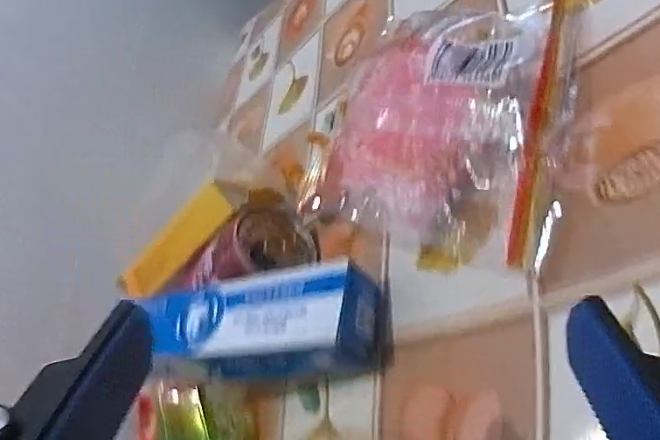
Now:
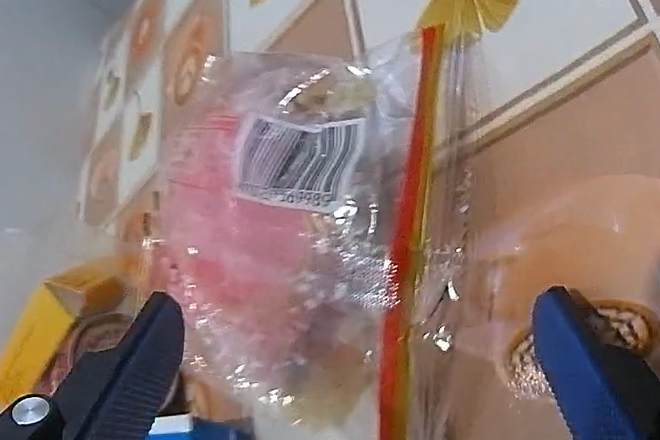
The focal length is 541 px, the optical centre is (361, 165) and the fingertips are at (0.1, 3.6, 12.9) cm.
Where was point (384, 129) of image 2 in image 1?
[528, 50]
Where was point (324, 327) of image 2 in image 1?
[476, 166]
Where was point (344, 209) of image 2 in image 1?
[500, 93]
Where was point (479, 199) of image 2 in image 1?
[581, 97]
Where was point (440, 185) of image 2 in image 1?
[560, 88]
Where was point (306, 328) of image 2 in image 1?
[463, 168]
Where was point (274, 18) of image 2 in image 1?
out of view
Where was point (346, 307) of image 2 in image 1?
[493, 154]
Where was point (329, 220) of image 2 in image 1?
[489, 98]
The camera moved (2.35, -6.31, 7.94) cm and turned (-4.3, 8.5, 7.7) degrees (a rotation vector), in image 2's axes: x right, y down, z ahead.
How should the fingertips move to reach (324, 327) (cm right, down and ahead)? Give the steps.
In image 1: (476, 166)
Lens distortion: small
Without the rotation = (476, 166) rotated by (4.3, -8.5, -7.7) degrees = (391, 116)
Shift in y = 116 - 327 = -211 px
Pixels from centre = 116 - 165 = -49 px
Depth = (focal length × move down - pixels from centre × move ahead) / shift = (541 × (-6.31) - (-49) × 7.94) / (-211) = (-3413.71 - (-389.06)) / (-211) = -3024.65 / (-211) = 14.3 cm
Right of the camera = (x - centre x) × depth / focal length = (324 - 361) × 14.3 / 541 = -1.0 cm
Down from the camera = (y - centre y) × depth / focal length = (327 - 165) × 14.3 / 541 = 4.3 cm
From the fingertips = (right, down, depth) - fingertips = (-1.0, 4.3, 14.3) - (0.1, 3.6, 12.9) = (-1.1, 0.7, 1.4) cm
Between the fingers? maybe
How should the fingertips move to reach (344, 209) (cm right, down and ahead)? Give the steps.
In image 1: (500, 93)
Lens distortion: small
Without the rotation = (500, 93) rotated by (4.3, -8.5, -7.7) degrees = (405, 41)
Shift in y = 41 - 209 = -168 px
Pixels from centre = 41 - 165 = -124 px
Depth = (focal length × move down - pixels from centre × move ahead) / shift = (541 × (-6.31) - (-124) × 7.94) / (-168) = (-3413.71 - (-984.56)) / (-168) = -2429.15 / (-168) = 14.5 cm
Right of the camera = (x - centre x) × depth / focal length = (344 - 361) × 14.5 / 541 = -0.5 cm
Down from the camera = (y - centre y) × depth / focal length = (209 - 165) × 14.5 / 541 = 1.2 cm
From the fingertips = (right, down, depth) - fingertips = (-0.5, 1.2, 14.5) - (0.1, 3.6, 12.9) = (-0.6, -2.4, 1.6) cm
Between the fingers? no
